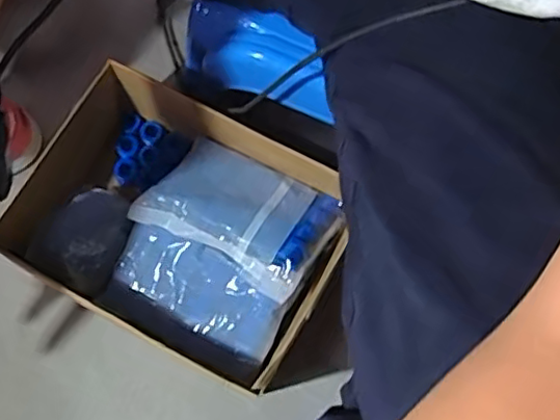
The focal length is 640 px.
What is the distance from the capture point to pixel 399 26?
0.430 m

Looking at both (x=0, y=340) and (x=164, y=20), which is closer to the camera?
(x=0, y=340)

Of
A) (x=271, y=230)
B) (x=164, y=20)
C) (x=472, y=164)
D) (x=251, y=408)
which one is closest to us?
(x=472, y=164)

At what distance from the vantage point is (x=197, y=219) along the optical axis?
62.3cm

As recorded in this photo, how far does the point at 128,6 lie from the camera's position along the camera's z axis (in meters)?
0.745

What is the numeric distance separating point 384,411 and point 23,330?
506mm

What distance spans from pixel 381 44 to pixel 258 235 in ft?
0.773

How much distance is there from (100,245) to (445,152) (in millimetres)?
409

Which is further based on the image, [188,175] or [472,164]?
[188,175]

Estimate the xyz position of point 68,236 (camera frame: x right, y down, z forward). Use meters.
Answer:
(-0.218, 0.027, 0.649)

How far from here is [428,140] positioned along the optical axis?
35.9cm

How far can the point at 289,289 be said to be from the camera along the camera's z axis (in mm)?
600

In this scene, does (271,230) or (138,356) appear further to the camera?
(138,356)

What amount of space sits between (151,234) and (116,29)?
10.50 inches

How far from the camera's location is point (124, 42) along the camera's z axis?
2.476ft

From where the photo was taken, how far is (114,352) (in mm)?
692

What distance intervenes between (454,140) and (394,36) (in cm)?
11.4

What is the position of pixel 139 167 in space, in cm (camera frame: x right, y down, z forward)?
(-15.9, -4.8, 72.1)

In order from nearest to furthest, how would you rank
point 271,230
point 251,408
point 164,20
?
1. point 271,230
2. point 251,408
3. point 164,20

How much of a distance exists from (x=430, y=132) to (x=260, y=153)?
32.3 cm

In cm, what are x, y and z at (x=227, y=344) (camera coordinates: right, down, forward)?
(-5.1, 13.0, 61.7)

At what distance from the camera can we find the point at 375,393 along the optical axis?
0.318 meters

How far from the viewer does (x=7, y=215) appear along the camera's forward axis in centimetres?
60.2
